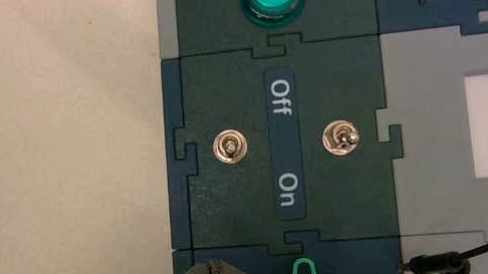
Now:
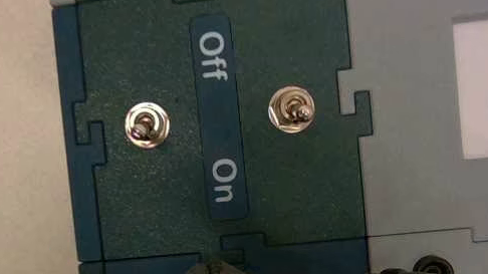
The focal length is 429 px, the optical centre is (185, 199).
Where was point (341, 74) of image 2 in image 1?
[379, 112]
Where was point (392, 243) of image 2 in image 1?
[419, 241]
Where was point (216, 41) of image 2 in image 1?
[283, 86]
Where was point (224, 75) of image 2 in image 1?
[289, 111]
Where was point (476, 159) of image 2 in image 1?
[486, 177]
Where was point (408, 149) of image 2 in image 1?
[431, 169]
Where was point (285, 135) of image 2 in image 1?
[335, 157]
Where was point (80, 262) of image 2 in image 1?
[174, 250]
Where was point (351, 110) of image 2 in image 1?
[386, 139]
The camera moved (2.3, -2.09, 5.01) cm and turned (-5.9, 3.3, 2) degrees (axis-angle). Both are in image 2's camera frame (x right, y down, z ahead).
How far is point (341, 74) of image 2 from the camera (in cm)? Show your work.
In image 1: (379, 112)
Lens distortion: small
With the camera's turn undone = (379, 112) rotated by (5.9, -3.3, -2) degrees = (351, 61)
Disparity in y = 61 - 74 = -13 px
Pixels from centre = 61 - 199 = -138 px
Depth = (focal length · move down - pixels from centre · move ahead) / disparity = (429 · (-2.09) - (-138) · 5.01) / (-13) = (-896.61 - (-691.38)) / (-13) = -205.23 / (-13) = 15.8 cm
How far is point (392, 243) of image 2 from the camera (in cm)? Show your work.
In image 1: (419, 241)
Lens distortion: small
With the camera's turn undone = (419, 241) rotated by (5.9, -3.3, -2) degrees = (388, 189)
Disparity in y = 189 - 243 = -54 px
Pixels from centre = 189 - 199 = -10 px
Depth = (focal length · move down - pixels from centre · move ahead) / disparity = (429 · (-2.09) - (-10) · 5.01) / (-54) = (-896.61 - (-50.1)) / (-54) = -846.51 / (-54) = 15.7 cm
